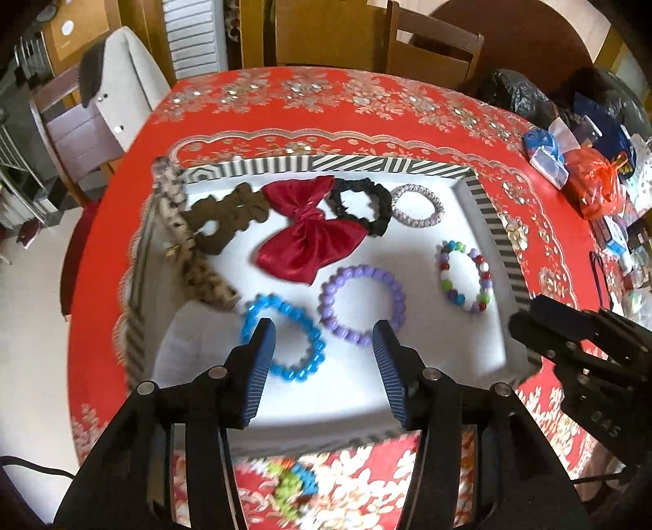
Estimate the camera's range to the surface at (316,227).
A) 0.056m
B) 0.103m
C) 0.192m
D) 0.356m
C
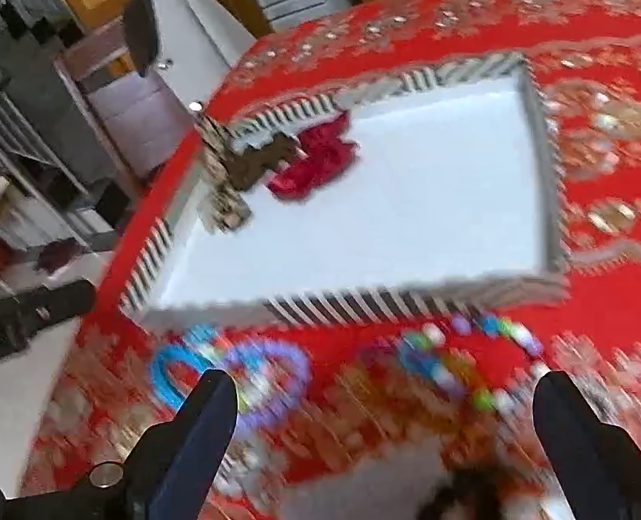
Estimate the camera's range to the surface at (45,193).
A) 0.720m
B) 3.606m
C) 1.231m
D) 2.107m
D
